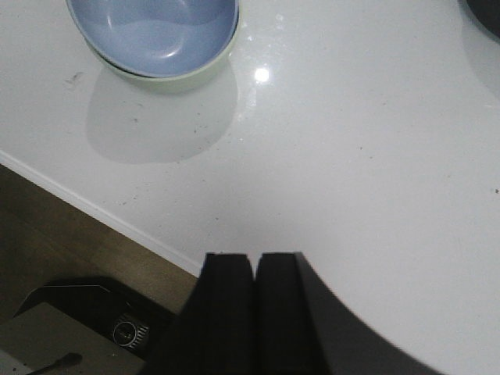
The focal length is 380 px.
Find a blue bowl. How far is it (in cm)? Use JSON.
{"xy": [151, 38], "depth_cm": 36.6}
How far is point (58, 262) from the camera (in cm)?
109.4
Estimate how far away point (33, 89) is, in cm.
36.5
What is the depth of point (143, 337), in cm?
90.7
